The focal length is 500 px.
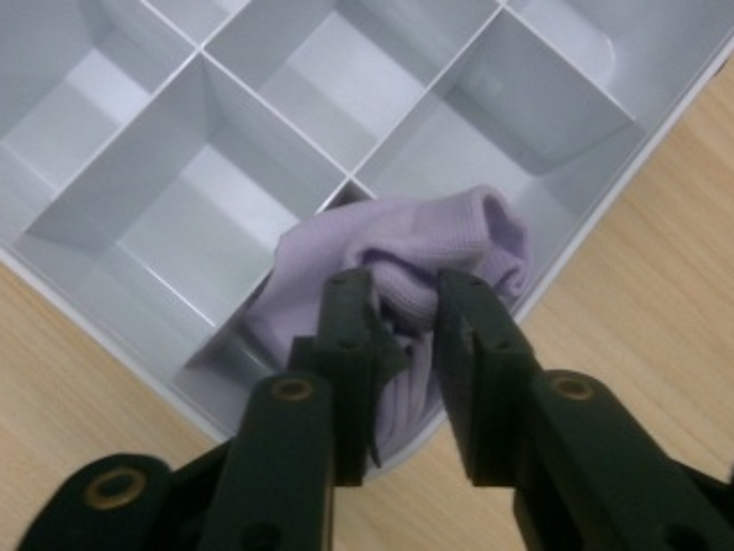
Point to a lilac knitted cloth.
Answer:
[409, 246]

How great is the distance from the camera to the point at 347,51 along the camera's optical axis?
8.55 inches

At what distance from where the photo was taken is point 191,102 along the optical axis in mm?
170

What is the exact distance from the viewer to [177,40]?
159 mm

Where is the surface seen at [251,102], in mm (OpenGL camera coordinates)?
(-38, 57, -163)

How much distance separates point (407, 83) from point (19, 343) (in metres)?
0.192

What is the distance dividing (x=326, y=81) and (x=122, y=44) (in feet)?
0.279

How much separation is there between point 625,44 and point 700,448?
18.5cm

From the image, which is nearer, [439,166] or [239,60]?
[239,60]

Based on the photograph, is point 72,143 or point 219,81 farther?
point 72,143

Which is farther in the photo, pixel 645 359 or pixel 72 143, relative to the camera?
pixel 645 359

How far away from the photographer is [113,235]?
0.194m

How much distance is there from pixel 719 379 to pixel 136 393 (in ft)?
0.836

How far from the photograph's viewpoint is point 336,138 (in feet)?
0.700

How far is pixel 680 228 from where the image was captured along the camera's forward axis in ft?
0.767

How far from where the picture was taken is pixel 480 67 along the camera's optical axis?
0.201 meters

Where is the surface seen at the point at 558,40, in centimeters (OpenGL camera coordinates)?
(8.8, 10.8, -23.0)

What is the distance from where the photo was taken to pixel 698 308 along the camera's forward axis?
9.11 inches
